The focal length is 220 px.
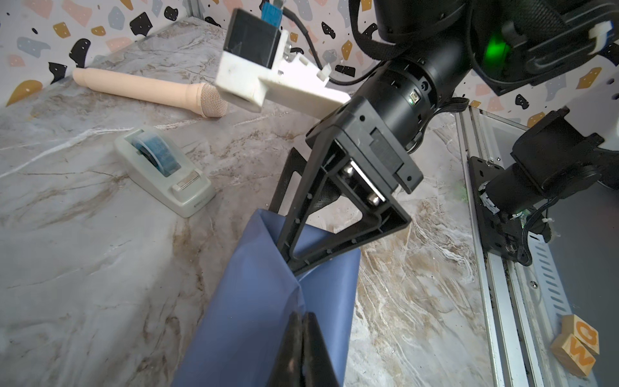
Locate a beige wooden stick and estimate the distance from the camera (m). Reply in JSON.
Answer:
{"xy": [143, 89], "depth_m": 0.345}

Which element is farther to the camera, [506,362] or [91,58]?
[91,58]

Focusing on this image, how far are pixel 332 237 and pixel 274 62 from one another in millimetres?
108

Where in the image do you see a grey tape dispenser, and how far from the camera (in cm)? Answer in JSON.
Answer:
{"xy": [163, 174], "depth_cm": 25.9}

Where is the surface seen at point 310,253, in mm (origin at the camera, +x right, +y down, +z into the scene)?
(3, 26, 124)

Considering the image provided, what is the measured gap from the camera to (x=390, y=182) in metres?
0.111

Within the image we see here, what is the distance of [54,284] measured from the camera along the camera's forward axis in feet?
0.702

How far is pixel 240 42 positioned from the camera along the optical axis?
0.425 feet

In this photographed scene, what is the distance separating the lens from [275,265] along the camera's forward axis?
11.9 centimetres

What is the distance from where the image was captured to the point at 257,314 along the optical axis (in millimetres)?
108

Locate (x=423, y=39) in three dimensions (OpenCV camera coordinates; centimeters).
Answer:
(7.5, -9.8, 13.8)

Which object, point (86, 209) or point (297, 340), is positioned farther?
point (86, 209)

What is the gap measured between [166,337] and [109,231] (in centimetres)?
13.6

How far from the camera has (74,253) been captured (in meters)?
0.231

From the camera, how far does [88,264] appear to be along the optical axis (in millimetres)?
228

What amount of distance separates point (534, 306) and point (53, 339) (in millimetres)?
545

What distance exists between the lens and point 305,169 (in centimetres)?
11.9

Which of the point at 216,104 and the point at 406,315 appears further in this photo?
the point at 216,104

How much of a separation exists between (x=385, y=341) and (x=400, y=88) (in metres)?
0.236
